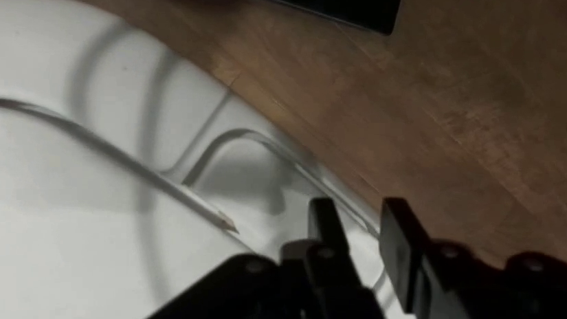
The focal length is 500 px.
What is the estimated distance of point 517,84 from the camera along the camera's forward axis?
2.634ft

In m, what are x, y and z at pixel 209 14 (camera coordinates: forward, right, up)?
(0.708, -0.103, 0.200)

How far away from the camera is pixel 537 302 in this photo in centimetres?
11.3

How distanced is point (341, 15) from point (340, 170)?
0.718ft

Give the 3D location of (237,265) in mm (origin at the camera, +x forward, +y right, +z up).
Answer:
(119, -11, -25)

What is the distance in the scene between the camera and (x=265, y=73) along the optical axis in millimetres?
722

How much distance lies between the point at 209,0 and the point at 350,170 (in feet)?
1.034

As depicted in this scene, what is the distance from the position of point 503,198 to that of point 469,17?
0.286 m

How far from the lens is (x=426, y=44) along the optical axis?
76.4 cm

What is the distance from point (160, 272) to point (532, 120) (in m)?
0.774

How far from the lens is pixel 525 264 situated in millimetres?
121

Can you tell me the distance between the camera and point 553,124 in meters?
0.824

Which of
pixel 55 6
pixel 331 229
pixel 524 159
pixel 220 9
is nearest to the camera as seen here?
pixel 331 229

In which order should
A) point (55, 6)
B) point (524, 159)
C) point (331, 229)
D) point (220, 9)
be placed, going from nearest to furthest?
point (331, 229)
point (55, 6)
point (220, 9)
point (524, 159)

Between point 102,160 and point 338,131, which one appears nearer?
point 102,160

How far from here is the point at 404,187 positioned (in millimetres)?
773

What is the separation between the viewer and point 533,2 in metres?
0.799

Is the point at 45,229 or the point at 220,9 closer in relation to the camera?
the point at 45,229

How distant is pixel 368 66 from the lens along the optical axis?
748 mm

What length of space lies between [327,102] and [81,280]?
1.932ft

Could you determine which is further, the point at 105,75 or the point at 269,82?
the point at 269,82

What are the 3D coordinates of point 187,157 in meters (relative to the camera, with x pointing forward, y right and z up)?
(0.186, -0.035, 0.001)

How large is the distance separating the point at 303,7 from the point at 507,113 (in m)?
0.367
